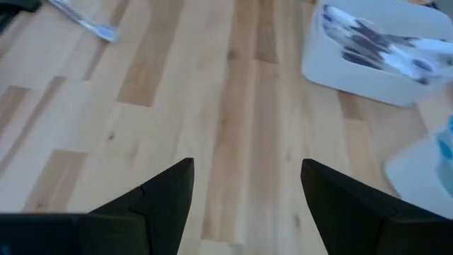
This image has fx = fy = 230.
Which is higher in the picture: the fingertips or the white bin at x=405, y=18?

The white bin at x=405, y=18

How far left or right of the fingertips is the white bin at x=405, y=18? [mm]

Right by 271 millimetres

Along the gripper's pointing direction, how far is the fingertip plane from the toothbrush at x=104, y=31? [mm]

About 272 millimetres

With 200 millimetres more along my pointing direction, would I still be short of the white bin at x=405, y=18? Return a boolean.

True

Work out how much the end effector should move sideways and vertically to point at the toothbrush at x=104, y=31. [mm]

Left by 192 millimetres, then up by 72 millimetres

